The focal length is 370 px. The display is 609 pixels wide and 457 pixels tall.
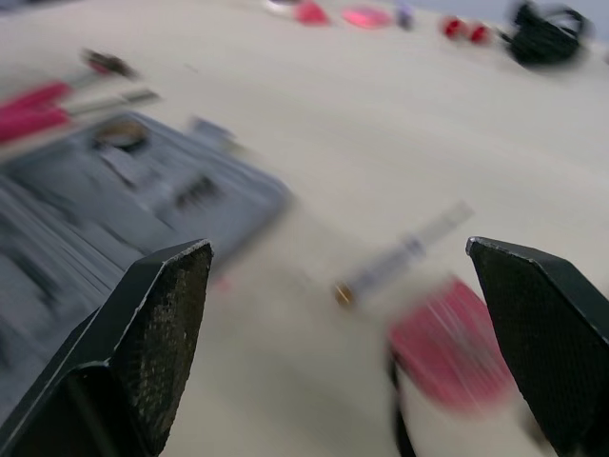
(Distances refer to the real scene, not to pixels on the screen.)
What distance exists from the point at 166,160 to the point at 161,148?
19mm

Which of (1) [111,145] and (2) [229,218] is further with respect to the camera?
(1) [111,145]

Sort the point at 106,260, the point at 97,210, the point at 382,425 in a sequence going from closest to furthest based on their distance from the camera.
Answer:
1. the point at 382,425
2. the point at 106,260
3. the point at 97,210

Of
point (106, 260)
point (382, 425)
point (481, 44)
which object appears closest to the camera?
point (382, 425)

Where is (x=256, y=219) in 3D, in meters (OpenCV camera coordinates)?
(-0.030, -0.005, 0.234)

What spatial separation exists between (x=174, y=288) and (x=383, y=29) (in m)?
0.593

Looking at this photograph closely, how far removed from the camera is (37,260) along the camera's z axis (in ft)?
0.672

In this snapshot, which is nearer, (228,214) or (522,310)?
(522,310)

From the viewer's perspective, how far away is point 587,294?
65mm

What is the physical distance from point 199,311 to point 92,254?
14.9cm

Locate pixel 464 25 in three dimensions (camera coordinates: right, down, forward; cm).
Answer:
(22.3, -28.2, 51.5)

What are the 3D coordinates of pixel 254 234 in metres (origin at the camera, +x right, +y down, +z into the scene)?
(-0.032, 0.004, 0.234)

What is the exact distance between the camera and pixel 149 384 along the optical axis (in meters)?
0.064

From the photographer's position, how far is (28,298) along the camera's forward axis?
19.1 cm

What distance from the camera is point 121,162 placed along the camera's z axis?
0.284 metres

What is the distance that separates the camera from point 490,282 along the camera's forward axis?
92mm

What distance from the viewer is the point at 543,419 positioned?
0.072 meters

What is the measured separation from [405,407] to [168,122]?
0.994 feet

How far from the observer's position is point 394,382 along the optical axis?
0.574 feet

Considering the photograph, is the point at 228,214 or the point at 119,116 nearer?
the point at 228,214

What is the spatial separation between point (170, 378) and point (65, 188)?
0.243 metres

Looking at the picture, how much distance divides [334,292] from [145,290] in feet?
0.505

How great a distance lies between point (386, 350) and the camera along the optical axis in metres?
0.186
